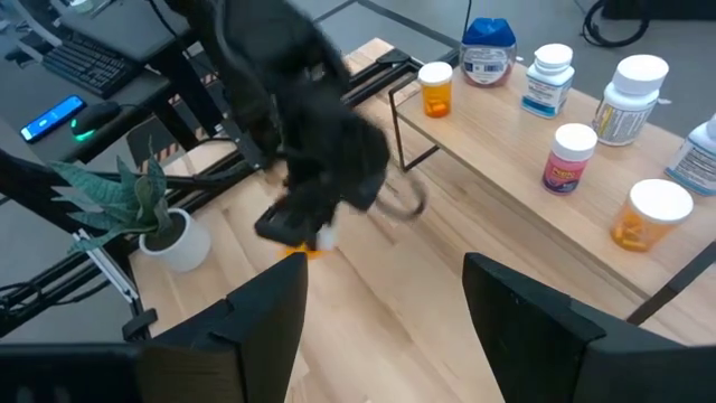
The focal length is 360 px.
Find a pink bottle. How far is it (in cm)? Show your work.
Position in the image: (575, 136)
Edges: (557, 193), (580, 124)
Apparent size = √((580 - 557)² + (193 - 124)²) = 73 px
Actual size ≈ 8.1 cm
Distance from the camera = focal length · actual size / apparent size = 360 · 8.1 / 73 = 39.9 cm
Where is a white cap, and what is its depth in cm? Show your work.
Position in the image: (642, 68)
Edges: (640, 55), (640, 94)
Apparent size = 94 - 55 = 39 px
Actual size ≈ 4.1 cm
Distance from the camera = focal length · actual size / apparent size = 360 · 4.1 / 39 = 37.8 cm
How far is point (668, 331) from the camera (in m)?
0.444
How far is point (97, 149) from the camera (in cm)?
90.9
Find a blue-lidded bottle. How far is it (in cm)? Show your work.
Position in the image: (488, 48)
Edges: (461, 52), (516, 52)
Apparent size = 516 - 461 = 55 px
Actual size ≈ 7.3 cm
Distance from the camera = focal length · actual size / apparent size = 360 · 7.3 / 55 = 47.8 cm
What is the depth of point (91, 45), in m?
1.158
